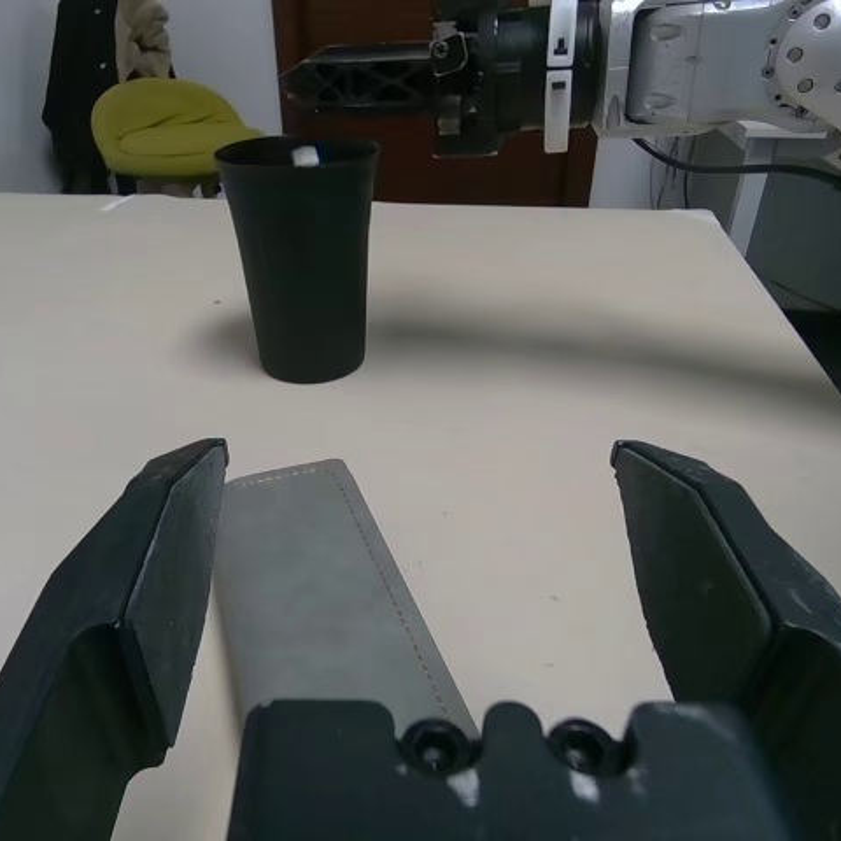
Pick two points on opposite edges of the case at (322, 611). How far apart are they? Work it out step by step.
True span ≈ 5.9 cm
Edges: (221, 631), (410, 595)
Span in pixels = √((410 − 221)² + (631 − 595)²) = 192 px
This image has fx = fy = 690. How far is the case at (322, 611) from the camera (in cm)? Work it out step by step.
Distance = focal length × true span / span in pixels = 690 × 5.9 / 192 = 21.2 cm
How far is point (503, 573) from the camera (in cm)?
25.2
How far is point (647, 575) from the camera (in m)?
0.108
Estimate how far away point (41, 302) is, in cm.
49.1
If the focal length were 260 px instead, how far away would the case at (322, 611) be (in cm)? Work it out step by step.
Distance = focal length × true span / span in pixels = 260 × 5.9 / 192 = 8.0 cm
